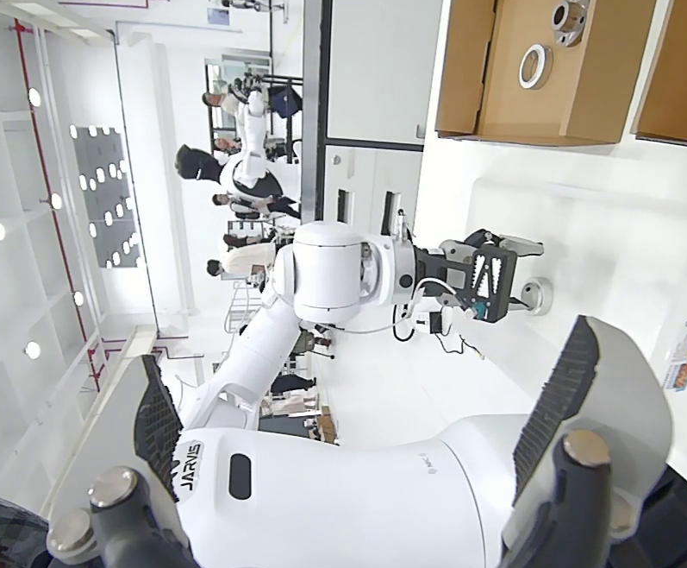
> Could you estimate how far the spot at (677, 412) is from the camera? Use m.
0.330
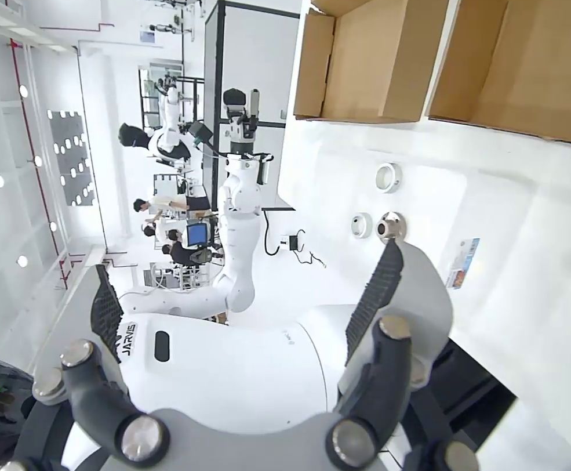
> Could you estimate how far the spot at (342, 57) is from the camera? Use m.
0.606
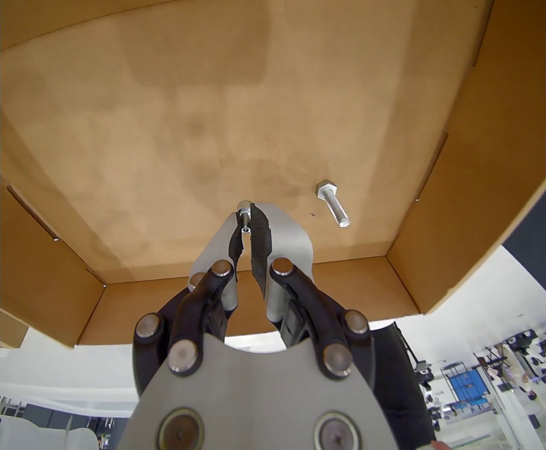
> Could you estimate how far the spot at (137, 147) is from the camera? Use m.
0.124
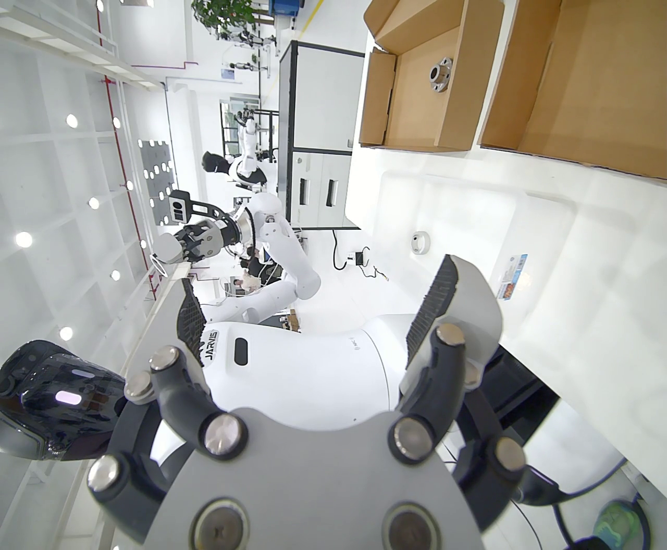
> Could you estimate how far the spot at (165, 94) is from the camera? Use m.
4.698
